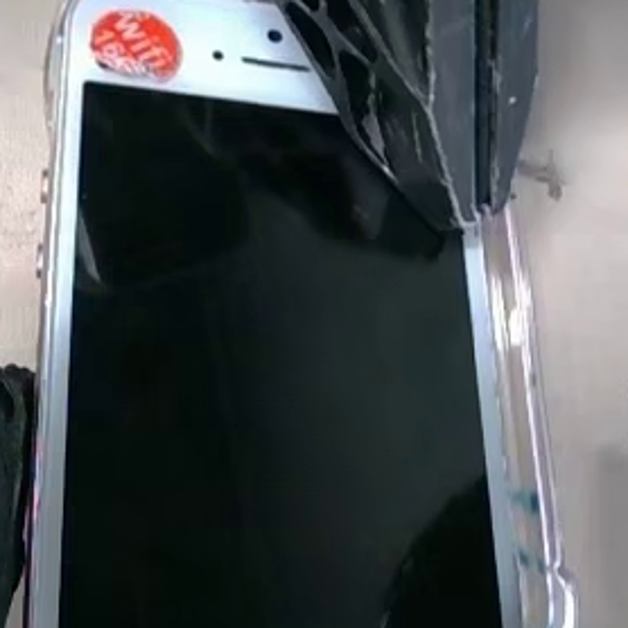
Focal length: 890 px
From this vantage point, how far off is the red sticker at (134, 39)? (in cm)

11.8 cm.

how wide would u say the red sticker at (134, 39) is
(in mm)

12 mm.

